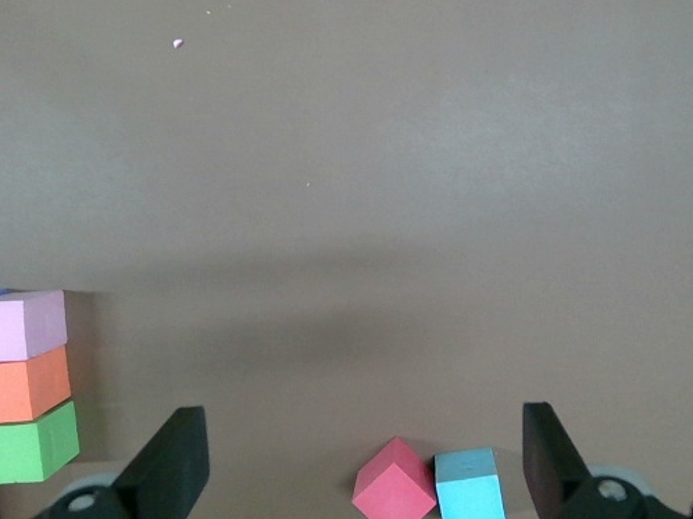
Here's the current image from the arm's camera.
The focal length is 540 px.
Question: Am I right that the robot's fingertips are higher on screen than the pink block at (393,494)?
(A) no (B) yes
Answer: B

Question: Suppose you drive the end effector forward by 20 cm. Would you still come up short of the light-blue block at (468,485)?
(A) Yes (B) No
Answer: A

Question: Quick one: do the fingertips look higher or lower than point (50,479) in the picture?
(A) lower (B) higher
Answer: B

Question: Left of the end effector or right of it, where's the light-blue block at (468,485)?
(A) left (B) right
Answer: B

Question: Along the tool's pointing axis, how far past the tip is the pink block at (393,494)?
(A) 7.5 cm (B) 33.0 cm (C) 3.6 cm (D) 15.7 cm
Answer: B

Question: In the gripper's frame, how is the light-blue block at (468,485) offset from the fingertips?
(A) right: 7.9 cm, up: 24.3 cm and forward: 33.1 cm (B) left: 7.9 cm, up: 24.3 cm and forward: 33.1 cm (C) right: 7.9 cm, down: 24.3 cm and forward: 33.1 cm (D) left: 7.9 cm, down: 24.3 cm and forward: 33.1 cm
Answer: C

